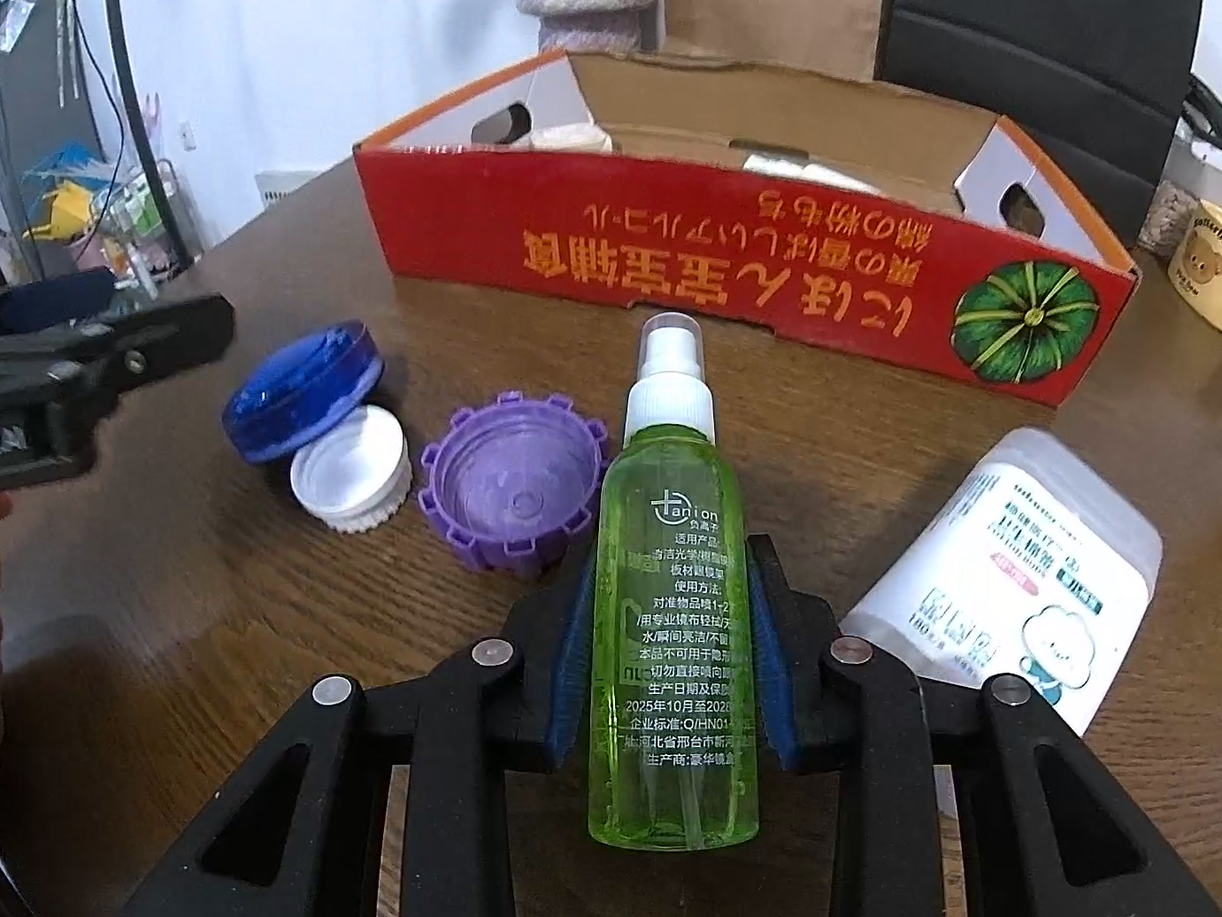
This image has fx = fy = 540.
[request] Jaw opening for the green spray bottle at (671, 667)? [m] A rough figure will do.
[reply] 0.03 m.
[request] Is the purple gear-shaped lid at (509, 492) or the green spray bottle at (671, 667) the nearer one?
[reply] The green spray bottle.
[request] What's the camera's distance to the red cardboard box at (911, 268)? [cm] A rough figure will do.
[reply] 17 cm.
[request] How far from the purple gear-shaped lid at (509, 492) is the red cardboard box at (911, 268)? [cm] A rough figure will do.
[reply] 15 cm.
